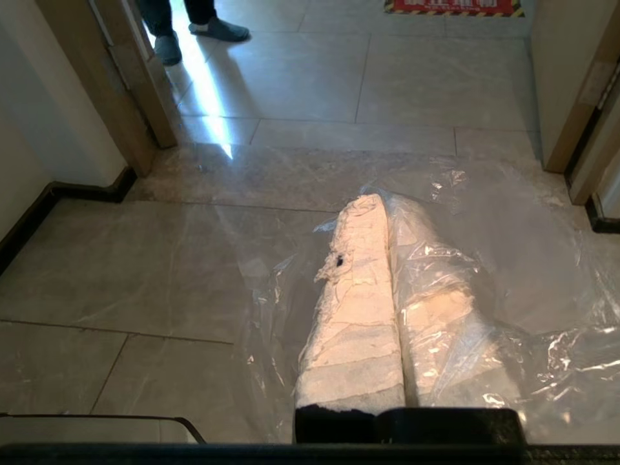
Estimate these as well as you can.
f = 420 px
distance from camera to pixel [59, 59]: 0.917 m
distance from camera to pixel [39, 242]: 1.067 m
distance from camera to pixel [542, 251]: 0.911 m
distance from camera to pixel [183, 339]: 0.857 m
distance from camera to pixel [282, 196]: 1.098 m
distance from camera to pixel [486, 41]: 1.582 m
